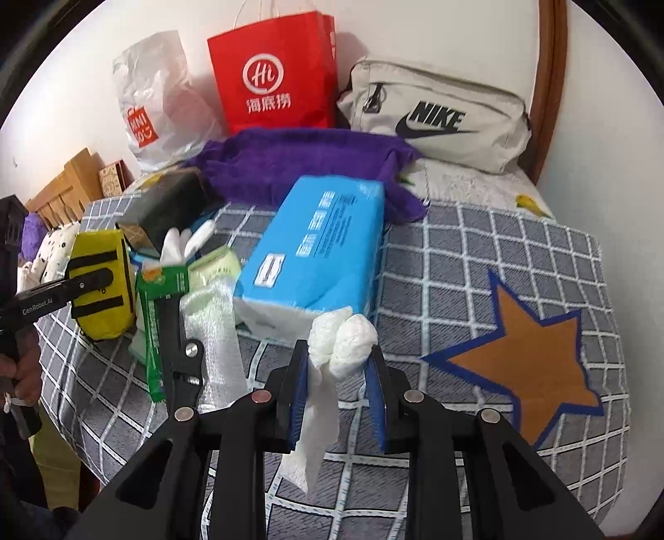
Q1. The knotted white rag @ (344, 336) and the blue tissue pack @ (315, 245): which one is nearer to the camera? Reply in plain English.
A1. The knotted white rag is closer.

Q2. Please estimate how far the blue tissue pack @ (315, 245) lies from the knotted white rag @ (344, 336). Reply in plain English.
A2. Somewhere around 0.087 meters.

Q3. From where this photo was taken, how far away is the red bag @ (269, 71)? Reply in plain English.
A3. The camera is 0.338 meters from the red bag @ (269, 71).

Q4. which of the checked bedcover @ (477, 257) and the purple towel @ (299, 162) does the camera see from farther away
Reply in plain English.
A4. The purple towel, I'd say.

